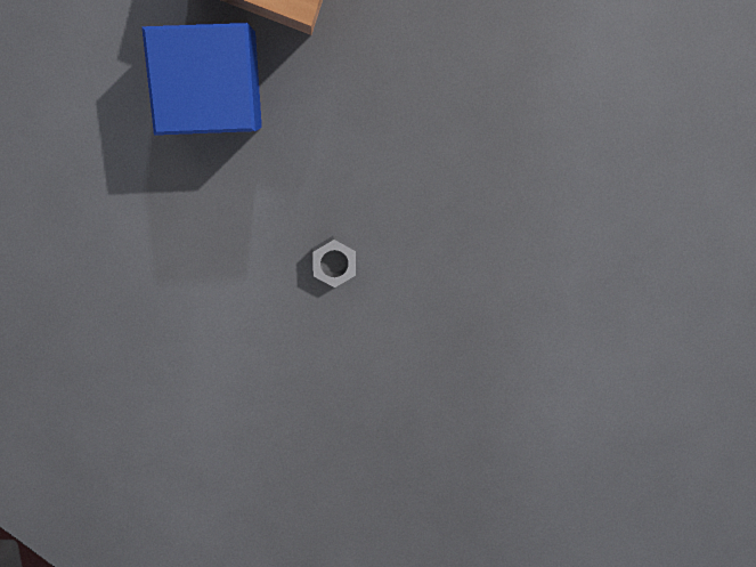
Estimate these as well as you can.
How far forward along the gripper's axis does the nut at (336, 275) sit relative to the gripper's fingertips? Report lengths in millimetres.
180mm.
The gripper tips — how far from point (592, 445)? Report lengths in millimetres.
229mm.
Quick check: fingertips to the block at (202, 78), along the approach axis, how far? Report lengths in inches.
6.1in.
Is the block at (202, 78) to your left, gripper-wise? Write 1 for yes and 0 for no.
1
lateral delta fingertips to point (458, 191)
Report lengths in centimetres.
3.8cm right.
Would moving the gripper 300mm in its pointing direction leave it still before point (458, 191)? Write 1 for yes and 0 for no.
0
